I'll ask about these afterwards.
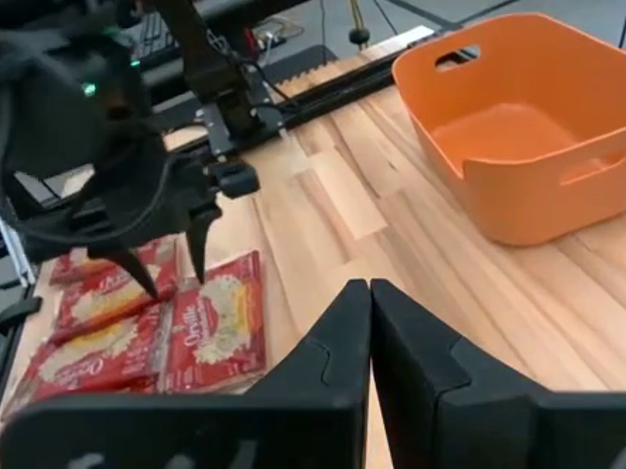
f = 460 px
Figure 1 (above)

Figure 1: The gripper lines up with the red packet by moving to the left.
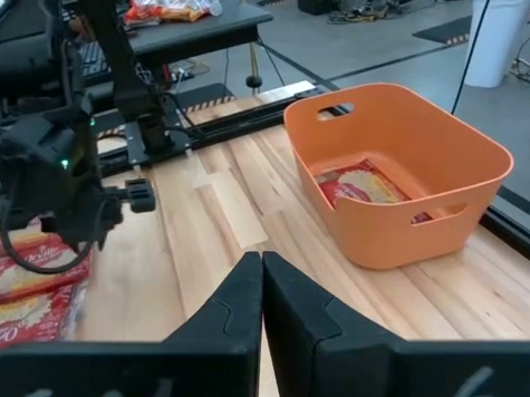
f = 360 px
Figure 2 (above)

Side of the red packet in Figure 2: left.
